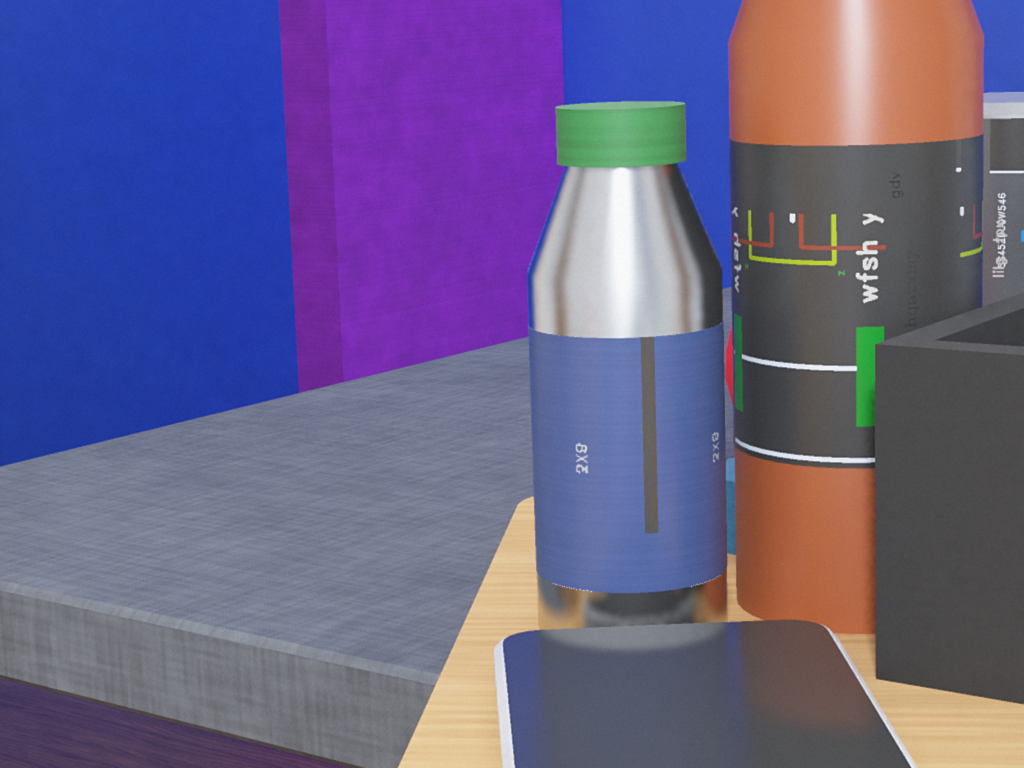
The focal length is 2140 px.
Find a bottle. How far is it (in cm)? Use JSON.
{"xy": [627, 380], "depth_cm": 48.4}
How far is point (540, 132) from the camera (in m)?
3.107
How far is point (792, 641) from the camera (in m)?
0.475
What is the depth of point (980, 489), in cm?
45.1
